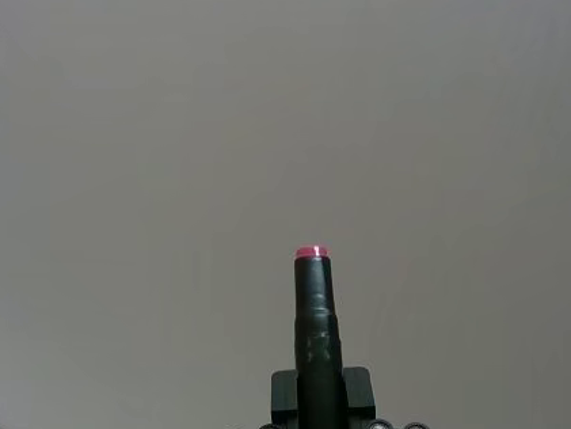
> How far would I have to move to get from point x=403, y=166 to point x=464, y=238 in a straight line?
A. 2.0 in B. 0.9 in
A.
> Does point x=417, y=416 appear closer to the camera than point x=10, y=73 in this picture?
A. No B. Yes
B.
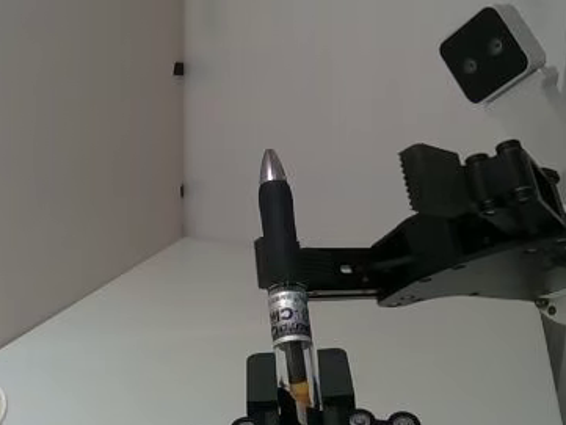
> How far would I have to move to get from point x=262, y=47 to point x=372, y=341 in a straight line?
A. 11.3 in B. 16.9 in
B.
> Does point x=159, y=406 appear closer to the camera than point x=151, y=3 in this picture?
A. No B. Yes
B.
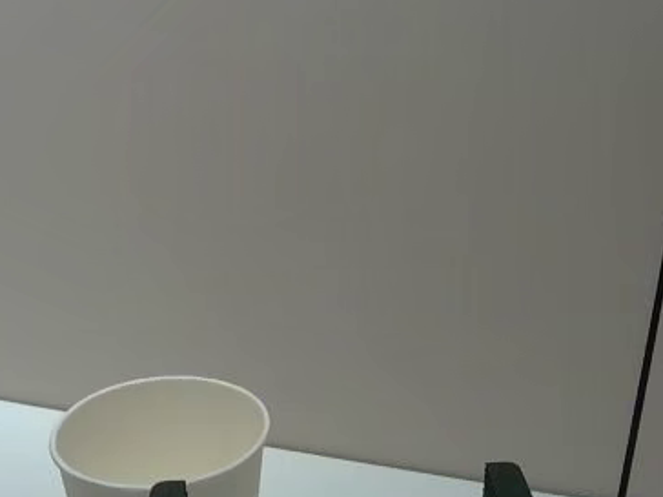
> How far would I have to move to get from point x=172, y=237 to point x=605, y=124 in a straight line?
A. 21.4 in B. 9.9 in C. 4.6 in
B.
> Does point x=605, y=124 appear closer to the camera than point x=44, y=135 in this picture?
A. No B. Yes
B.
